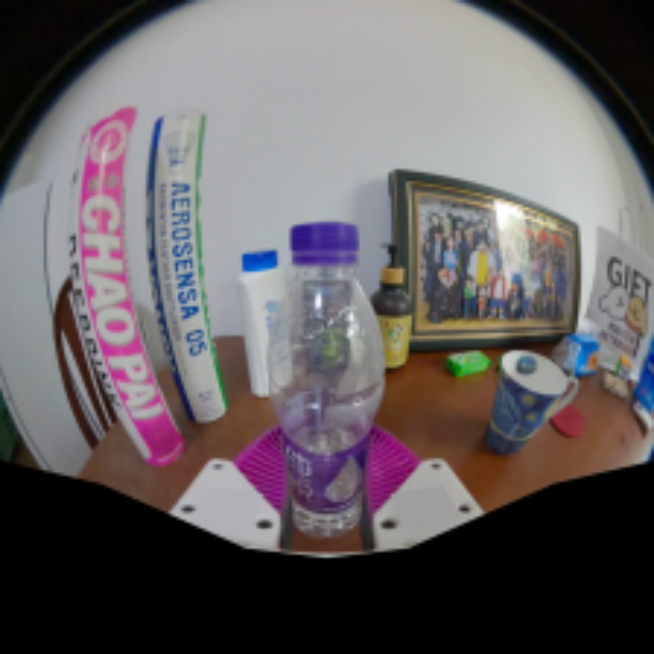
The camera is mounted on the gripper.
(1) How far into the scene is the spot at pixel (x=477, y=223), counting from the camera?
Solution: about 42.7 cm
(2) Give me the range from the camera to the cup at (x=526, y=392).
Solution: about 18.0 cm
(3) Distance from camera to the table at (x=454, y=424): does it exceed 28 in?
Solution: no
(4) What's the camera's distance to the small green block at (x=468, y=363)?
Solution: about 38.9 cm
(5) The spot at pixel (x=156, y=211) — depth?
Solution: about 19.1 cm
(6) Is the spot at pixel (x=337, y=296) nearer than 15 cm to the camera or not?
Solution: yes
